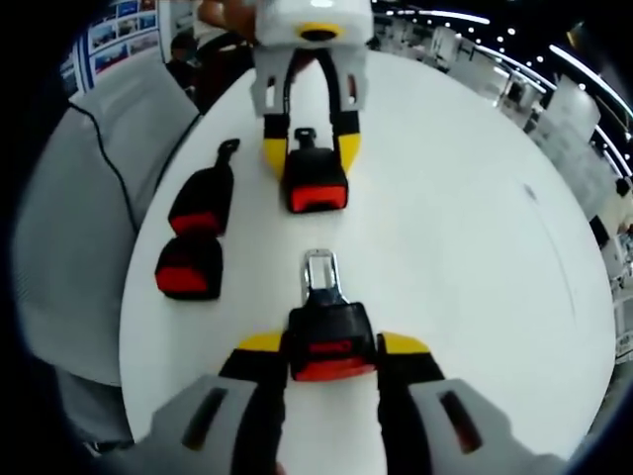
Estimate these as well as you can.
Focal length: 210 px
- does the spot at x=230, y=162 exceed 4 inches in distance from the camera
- Yes.
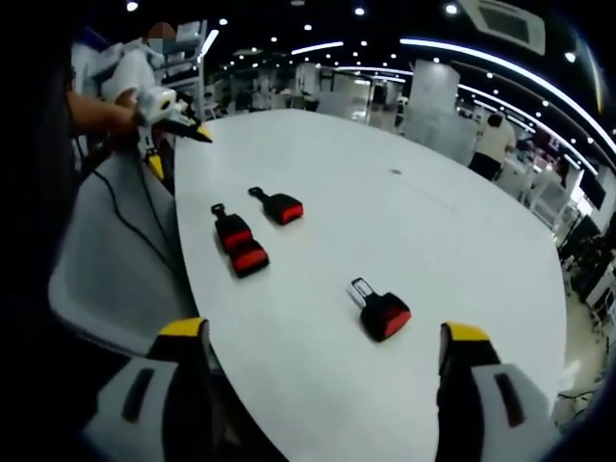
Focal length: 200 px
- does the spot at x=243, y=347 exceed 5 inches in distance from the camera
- Yes.
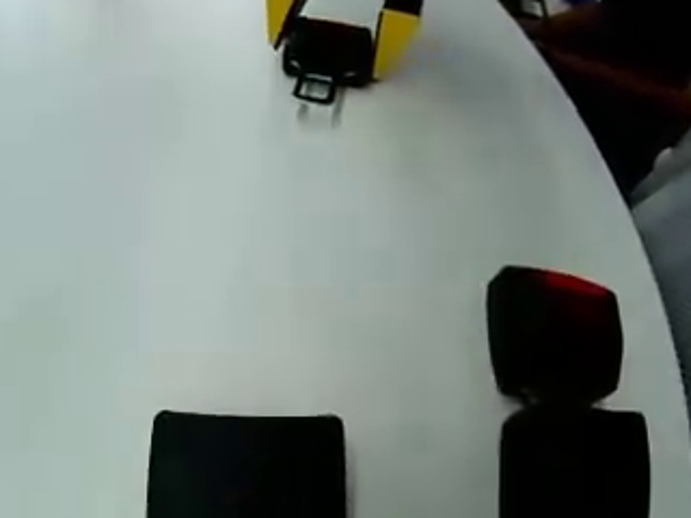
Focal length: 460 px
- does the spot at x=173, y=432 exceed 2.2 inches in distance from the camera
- Yes.
